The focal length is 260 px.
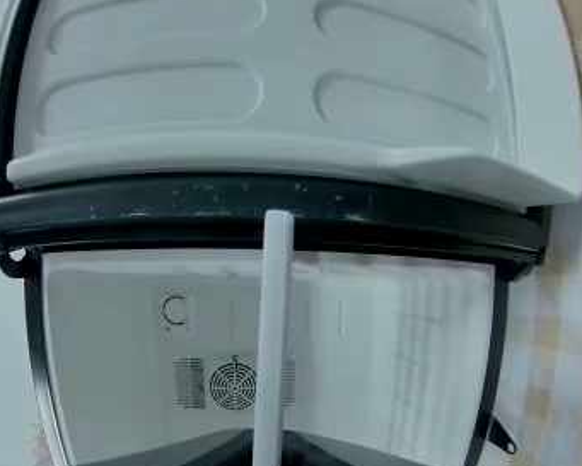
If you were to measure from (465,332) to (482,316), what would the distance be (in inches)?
1.11

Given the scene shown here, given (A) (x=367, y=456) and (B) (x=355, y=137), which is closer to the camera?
(A) (x=367, y=456)

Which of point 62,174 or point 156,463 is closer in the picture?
point 156,463

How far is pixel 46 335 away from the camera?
152mm

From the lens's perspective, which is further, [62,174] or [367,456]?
[62,174]

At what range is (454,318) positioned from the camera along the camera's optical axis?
10.71 inches

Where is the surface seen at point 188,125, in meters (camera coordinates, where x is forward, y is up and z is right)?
(0.150, 0.066, -0.059)

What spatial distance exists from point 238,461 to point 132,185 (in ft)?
0.479

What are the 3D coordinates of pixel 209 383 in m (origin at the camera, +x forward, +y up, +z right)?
(0.360, -0.242, -0.136)

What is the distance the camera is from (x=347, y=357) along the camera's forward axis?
1.377 ft

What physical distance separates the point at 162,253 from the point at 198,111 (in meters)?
0.104

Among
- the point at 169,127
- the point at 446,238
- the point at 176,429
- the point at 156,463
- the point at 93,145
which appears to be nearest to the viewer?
the point at 156,463

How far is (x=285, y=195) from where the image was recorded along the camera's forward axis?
149 millimetres

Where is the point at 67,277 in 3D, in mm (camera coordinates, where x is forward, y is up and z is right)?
(178, -26, -193)

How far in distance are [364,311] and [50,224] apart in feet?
1.467

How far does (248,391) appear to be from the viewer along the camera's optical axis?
14.35 inches

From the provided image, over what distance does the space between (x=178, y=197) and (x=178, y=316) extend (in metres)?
0.307

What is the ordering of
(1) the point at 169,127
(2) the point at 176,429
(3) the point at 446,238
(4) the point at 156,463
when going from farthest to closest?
(2) the point at 176,429
(3) the point at 446,238
(1) the point at 169,127
(4) the point at 156,463

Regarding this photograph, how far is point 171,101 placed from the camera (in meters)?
0.148

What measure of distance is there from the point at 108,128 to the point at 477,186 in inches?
9.34

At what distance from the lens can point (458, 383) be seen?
0.245 meters

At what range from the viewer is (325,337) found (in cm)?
42.2

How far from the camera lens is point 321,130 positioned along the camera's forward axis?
164 millimetres
